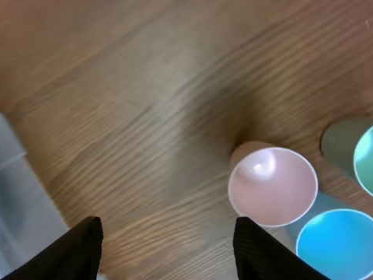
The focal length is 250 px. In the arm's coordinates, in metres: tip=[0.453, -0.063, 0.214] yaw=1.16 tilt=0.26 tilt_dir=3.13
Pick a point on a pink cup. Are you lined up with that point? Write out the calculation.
Pink cup: pixel (274, 186)
Spot straight below the gripper: (183, 133)
Offset right in the image ≈ 0.102 m
Offset up in the image ≈ -0.052 m
Image right, in the arm's axes = (cos(yaw), sin(yaw)) = (cos(1.16), sin(1.16)) = (0.399, 0.917)
Image up, in the arm's axes = (-sin(yaw), cos(yaw)) = (-0.917, 0.399)
Move = offset right × image right + offset up × image up = 0.102 × (0.399, 0.917) + (-0.052) × (-0.917, 0.399) = (0.088, 0.073) m
Goal = tip + move = (0.453, -0.063) + (0.088, 0.073) = (0.541, 0.010) m
Distance to move = √(0.088² + 0.073²) = 0.114 m
Lined up (within 0.02 m)? 0.114 ≥ 0.02, so no
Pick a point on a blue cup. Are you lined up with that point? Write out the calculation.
Blue cup: pixel (341, 243)
Spot straight below the gripper: (183, 133)
Offset right in the image ≈ 0.166 m
Offset up in the image ≈ -0.101 m
Image right, in the arm's axes = (cos(yaw), sin(yaw)) = (cos(1.16), sin(1.16)) = (0.399, 0.917)
Image up, in the arm's axes = (-sin(yaw), cos(yaw)) = (-0.917, 0.399)
Move = offset right × image right + offset up × image up = 0.166 × (0.399, 0.917) + (-0.101) × (-0.917, 0.399) = (0.159, 0.112) m
Goal = tip + move = (0.453, -0.063) + (0.159, 0.112) = (0.612, 0.049) m
Distance to move = √(0.159² + 0.112²) = 0.194 m
Lined up (within 0.02 m)? 0.194 ≥ 0.02, so no
